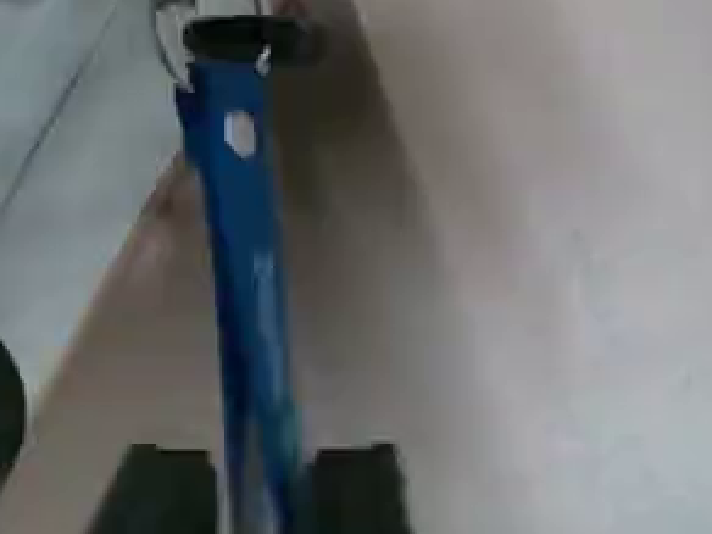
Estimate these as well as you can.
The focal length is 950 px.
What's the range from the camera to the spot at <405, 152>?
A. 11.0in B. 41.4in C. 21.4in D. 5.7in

A.

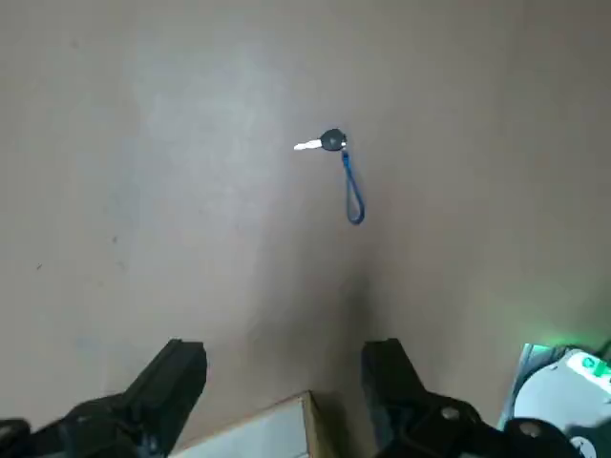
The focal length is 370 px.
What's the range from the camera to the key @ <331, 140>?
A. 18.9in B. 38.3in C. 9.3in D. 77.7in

A.

